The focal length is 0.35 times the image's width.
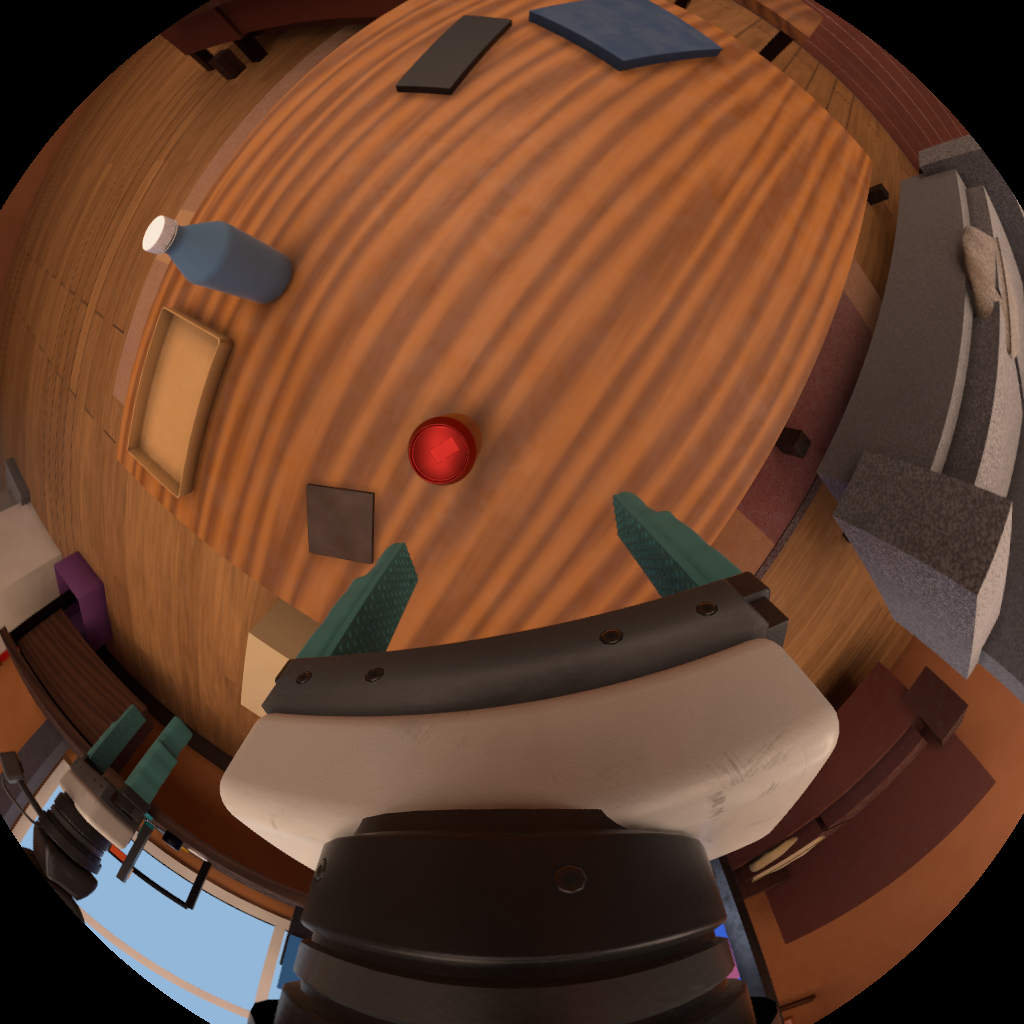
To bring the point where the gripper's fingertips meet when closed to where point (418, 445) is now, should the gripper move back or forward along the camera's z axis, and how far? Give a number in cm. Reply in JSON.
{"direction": "forward", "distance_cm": 11.6}

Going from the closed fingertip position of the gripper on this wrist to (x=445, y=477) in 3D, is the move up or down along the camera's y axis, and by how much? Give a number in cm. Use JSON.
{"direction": "up", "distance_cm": 4.5}

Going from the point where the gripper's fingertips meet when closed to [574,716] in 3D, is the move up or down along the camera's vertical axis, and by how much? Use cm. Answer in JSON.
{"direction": "down", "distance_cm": 1.7}

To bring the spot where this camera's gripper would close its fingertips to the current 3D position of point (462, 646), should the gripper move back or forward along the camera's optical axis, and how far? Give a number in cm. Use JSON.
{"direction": "back", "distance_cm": 11.2}

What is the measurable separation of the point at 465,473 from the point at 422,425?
58 mm

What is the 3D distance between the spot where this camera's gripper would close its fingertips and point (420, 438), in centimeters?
16.0

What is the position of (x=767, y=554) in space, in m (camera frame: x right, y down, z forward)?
(0.862, 0.143, 0.990)

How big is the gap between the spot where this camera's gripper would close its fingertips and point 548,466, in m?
0.26

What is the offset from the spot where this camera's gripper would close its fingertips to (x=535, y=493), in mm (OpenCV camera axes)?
(29, -37, 253)

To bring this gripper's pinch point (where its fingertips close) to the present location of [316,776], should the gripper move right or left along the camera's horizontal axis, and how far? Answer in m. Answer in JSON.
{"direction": "left", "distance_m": 0.032}

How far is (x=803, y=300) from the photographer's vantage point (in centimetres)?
35.1

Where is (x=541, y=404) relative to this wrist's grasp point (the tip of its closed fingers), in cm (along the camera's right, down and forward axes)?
(3.5, -14.0, 22.0)

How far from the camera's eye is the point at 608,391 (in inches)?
15.80

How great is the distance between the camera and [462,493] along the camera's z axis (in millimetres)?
436

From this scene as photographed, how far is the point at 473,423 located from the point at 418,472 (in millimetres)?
97

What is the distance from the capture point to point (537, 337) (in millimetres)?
381

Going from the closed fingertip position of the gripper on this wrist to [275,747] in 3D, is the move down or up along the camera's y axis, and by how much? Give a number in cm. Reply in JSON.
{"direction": "down", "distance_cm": 3.1}

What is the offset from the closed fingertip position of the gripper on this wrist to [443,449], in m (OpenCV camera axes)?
(-0.059, -0.068, 0.117)

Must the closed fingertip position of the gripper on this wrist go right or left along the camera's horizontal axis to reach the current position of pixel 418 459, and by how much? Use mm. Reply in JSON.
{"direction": "left", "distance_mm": 82}

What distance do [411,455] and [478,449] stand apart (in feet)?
0.22
